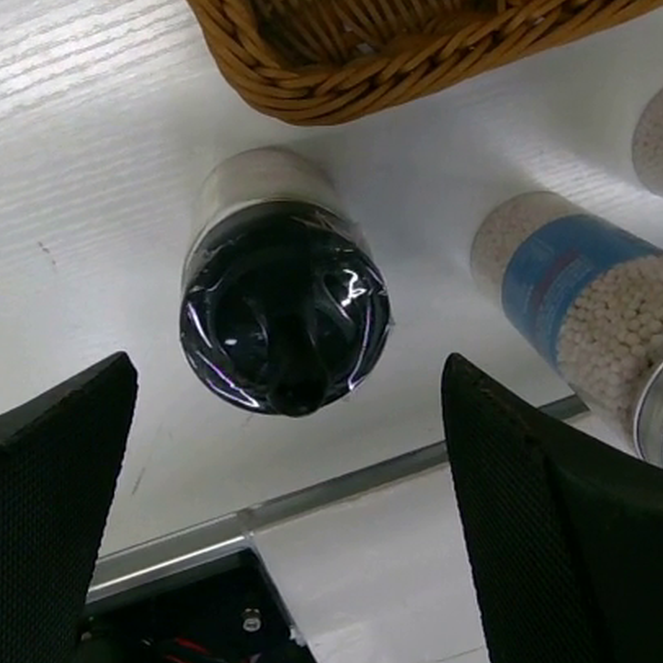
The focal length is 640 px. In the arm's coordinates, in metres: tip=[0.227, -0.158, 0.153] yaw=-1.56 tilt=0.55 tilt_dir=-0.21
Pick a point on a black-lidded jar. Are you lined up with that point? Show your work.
Black-lidded jar: pixel (286, 306)
Where the gripper would land: (275, 316)
Gap right in the picture ≈ 0.003 m
Gap up in the picture ≈ 0.002 m
Picture right, in the arm's axes = (cos(yaw), sin(yaw)) = (cos(-1.56), sin(-1.56)) = (0.011, -1.000)
Picture up, in the arm's axes = (-sin(yaw), cos(yaw)) = (1.000, 0.011)
Move = gap right × picture right + gap up × picture up = 0.003 × (0.011, -1.000) + 0.002 × (1.000, 0.011) = (0.002, -0.003) m
Goal = tip + move = (0.227, -0.158) + (0.002, -0.003) = (0.229, -0.161) m
Length of the move = √(0.002² + (-0.003)²) = 0.004 m
Lined up (within 0.02 m)? 0.004 < 0.02, so yes
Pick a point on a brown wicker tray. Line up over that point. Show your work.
Brown wicker tray: pixel (345, 5)
Where the gripper would land: (275, 316)
Gap right in the picture ≈ 0.036 m
Gap up in the picture ≈ 0.085 m
Picture right, in the arm's axes = (cos(yaw), sin(yaw)) = (cos(-1.56), sin(-1.56)) = (0.011, -1.000)
Picture up, in the arm's axes = (-sin(yaw), cos(yaw)) = (1.000, 0.011)
Move = gap right × picture right + gap up × picture up = 0.036 × (0.011, -1.000) + 0.085 × (1.000, 0.011) = (0.085, -0.035) m
Goal = tip + move = (0.227, -0.158) + (0.085, -0.035) = (0.312, -0.193) m
Length of the move = √(0.085² + (-0.035)²) = 0.092 m
Lined up already (within 0.02 m)? 0.092 ≥ 0.02, so no
